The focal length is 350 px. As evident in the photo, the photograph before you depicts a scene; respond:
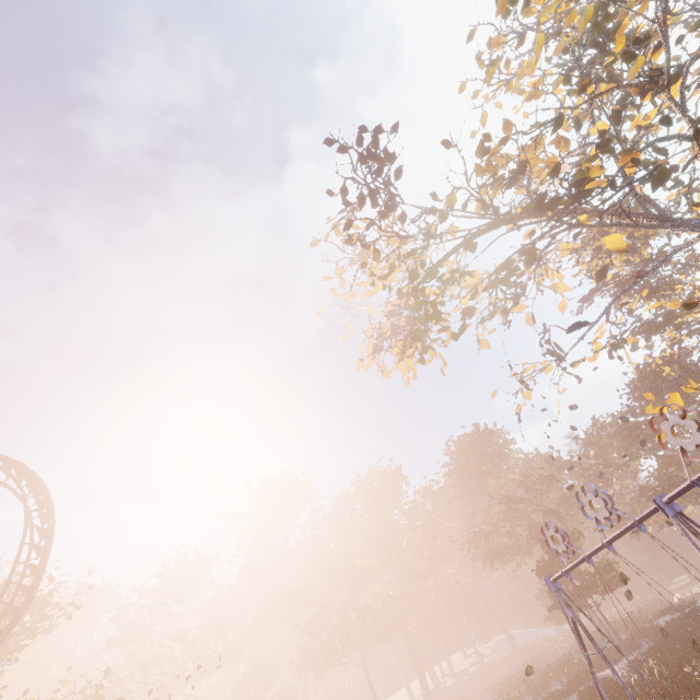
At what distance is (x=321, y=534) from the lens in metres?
62.4

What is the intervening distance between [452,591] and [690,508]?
4244 centimetres

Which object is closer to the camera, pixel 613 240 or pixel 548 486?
pixel 613 240

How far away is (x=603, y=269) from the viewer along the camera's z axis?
49.3ft

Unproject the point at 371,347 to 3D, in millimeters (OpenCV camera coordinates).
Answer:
(1415, -181, 23219)

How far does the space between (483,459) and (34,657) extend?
82.5 m

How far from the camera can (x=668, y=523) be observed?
44.8 feet

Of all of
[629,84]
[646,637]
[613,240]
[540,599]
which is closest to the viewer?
[629,84]

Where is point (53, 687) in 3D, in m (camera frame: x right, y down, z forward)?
(-52.07, 59.17, 61.38)

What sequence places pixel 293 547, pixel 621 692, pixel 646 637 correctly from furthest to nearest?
pixel 293 547
pixel 646 637
pixel 621 692

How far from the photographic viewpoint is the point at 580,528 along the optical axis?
46.2m

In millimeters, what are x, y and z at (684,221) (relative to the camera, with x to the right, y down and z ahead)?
(14924, -5740, 15633)

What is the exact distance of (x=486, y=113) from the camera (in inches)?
765

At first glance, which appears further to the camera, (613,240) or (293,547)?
(293,547)

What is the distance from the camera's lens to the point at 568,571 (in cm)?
1108

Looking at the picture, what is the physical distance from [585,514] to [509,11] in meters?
20.8

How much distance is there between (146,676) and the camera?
4431 centimetres

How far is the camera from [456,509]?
247 ft

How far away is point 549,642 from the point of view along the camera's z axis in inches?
2329

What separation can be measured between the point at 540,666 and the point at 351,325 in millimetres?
56315

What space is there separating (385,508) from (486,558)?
26.1m

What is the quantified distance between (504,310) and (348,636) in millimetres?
49047

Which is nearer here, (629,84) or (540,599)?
(629,84)
